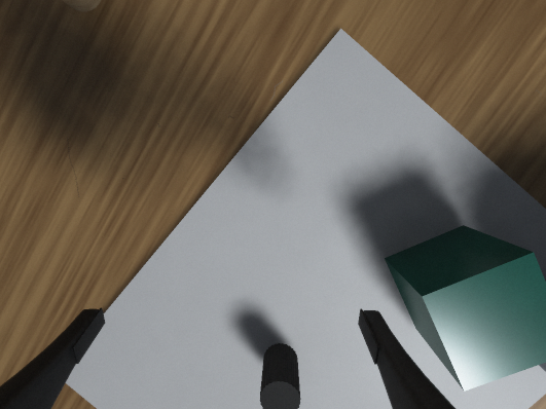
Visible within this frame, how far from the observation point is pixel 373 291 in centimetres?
17.8

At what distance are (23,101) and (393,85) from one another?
21.4cm

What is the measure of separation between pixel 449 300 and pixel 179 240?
0.459 ft

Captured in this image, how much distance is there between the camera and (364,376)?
0.614ft

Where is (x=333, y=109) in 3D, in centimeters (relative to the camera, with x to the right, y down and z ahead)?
(3.3, -5.3, 16.2)

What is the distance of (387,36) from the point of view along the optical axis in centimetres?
15.7

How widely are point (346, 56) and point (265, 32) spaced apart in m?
0.046

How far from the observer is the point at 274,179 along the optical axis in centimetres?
16.9

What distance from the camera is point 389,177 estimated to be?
16.7cm

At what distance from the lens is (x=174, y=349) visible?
18.9cm

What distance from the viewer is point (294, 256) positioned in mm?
176

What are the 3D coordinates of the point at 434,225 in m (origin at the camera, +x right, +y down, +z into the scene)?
(0.091, 0.011, 0.171)

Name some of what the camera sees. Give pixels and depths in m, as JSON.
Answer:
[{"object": "cap", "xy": [280, 381], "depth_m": 0.155}, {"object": "cube", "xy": [479, 305], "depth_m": 0.128}]

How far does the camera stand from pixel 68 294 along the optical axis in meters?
0.188
